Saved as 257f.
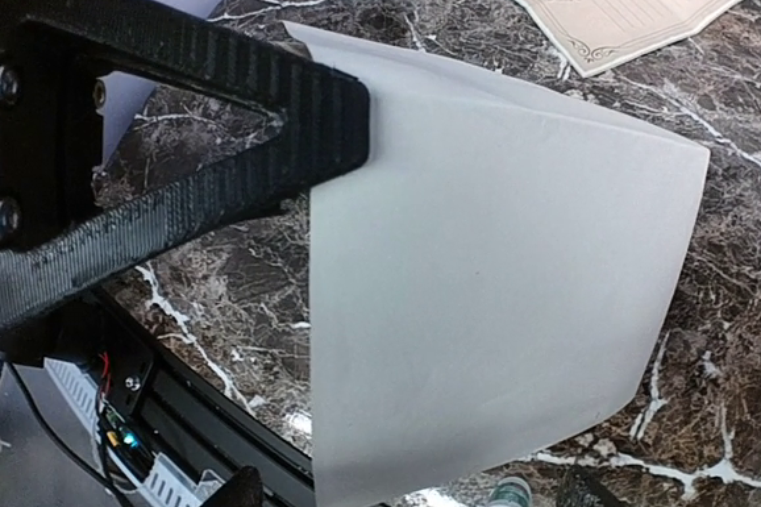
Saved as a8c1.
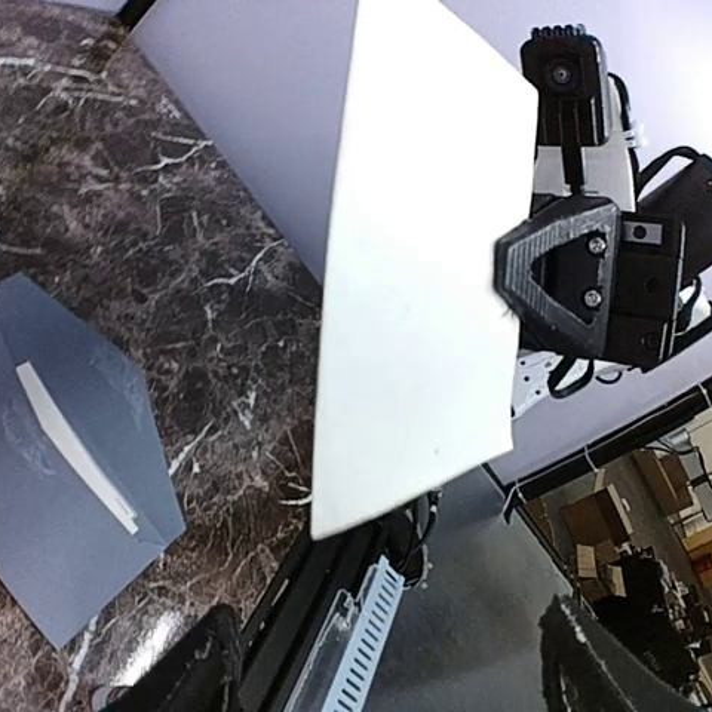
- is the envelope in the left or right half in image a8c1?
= left
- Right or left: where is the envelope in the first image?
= right
